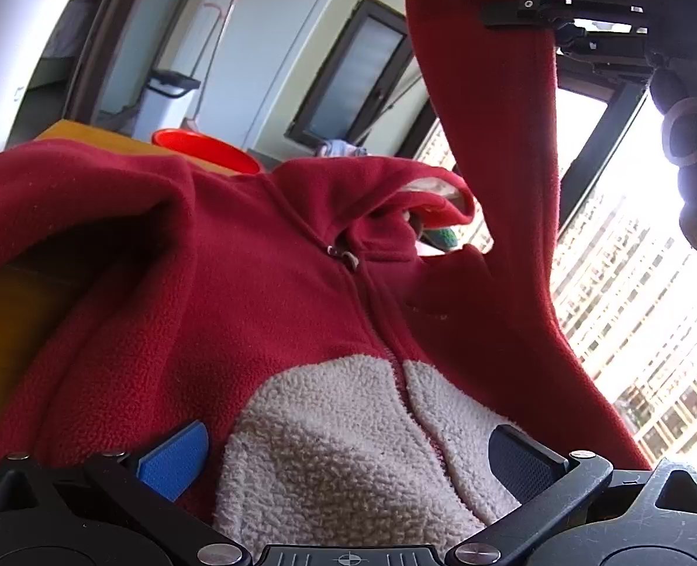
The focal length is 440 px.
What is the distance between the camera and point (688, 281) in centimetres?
87.5

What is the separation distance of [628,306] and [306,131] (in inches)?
77.87

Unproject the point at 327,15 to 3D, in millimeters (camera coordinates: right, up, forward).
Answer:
(-113, 1491, 2075)

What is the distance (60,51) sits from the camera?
1.791 m

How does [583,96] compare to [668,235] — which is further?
[583,96]

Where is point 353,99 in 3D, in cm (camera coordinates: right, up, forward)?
(2.9, 107.3, 236.6)

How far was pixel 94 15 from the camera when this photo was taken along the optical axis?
3.546 ft

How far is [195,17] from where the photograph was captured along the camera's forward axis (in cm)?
191.8

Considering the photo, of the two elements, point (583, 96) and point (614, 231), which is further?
point (583, 96)

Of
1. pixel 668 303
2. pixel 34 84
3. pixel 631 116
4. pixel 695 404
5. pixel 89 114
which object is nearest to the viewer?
pixel 695 404

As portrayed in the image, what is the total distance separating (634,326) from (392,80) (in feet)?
6.257

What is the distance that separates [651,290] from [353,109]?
6.332 ft

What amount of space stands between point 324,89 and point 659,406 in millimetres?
2228

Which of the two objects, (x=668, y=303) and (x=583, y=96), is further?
(x=583, y=96)

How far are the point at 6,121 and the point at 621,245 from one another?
1385mm

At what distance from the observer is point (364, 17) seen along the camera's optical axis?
2109 mm

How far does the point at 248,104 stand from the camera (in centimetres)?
224.8

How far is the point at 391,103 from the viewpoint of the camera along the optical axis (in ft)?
7.748

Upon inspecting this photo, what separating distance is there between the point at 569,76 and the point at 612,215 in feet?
2.151

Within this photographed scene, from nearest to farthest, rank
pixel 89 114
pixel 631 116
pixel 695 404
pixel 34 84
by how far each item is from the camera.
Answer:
pixel 695 404 < pixel 631 116 < pixel 89 114 < pixel 34 84

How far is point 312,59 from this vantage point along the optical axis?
2.204 m

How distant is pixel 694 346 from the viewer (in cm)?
81.2

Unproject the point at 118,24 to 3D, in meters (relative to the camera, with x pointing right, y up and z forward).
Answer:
(-0.791, 0.922, 1.156)
